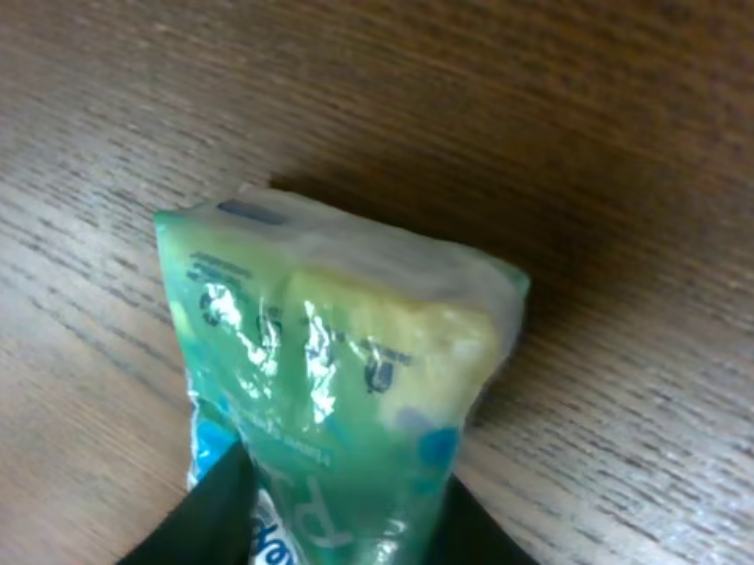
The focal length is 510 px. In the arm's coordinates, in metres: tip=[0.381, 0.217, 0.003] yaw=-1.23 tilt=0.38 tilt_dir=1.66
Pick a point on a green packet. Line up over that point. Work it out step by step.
Green packet: pixel (349, 319)
Spot straight below the gripper: (327, 467)
Gap right in the picture ≈ 0.009 m
Gap up in the picture ≈ 0.038 m
Picture right, in the arm's axes = (cos(yaw), sin(yaw)) = (cos(-1.23), sin(-1.23)) = (0.334, -0.942)
Picture up, in the arm's axes = (-sin(yaw), cos(yaw)) = (0.942, 0.334)
Move = gap right × picture right + gap up × picture up = 0.009 × (0.334, -0.942) + 0.038 × (0.942, 0.334) = (0.039, 0.004) m
Goal = tip + move = (0.381, 0.217) + (0.039, 0.004) = (0.420, 0.221) m
Length of the move = √(0.039² + 0.004²) = 0.039 m
Lined up already (within 0.02 m)? 0.039 ≥ 0.02, so no
